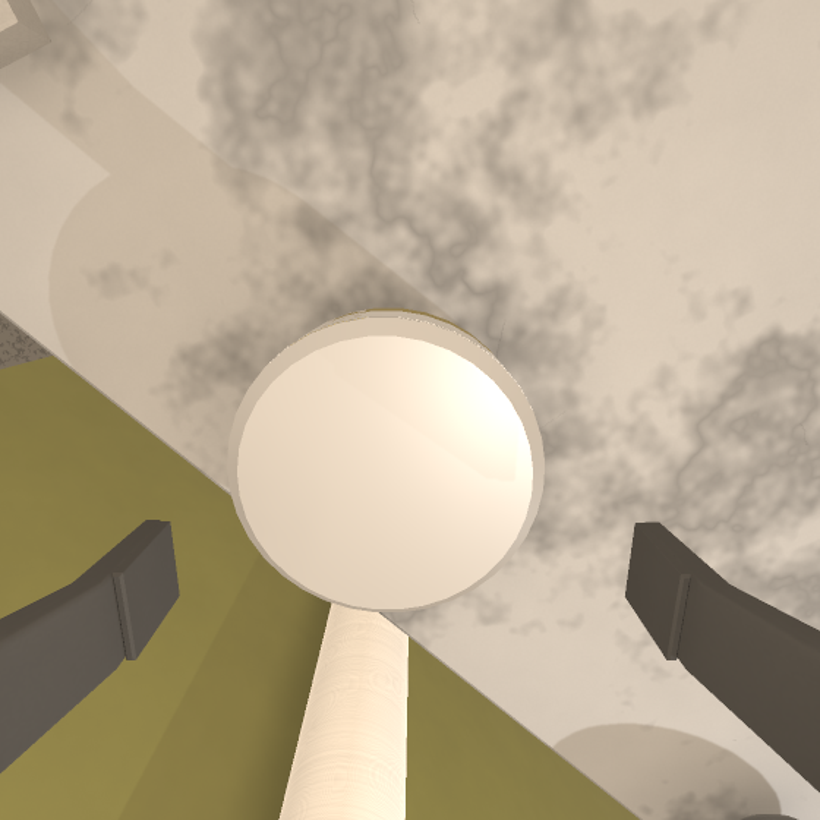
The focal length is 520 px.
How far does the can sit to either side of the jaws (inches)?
left by 0.2 inches
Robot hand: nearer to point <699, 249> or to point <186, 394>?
point <186, 394>
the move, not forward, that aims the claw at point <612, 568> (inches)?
right by 2.9 inches and down by 1.5 inches
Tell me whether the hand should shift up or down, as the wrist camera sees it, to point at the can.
up
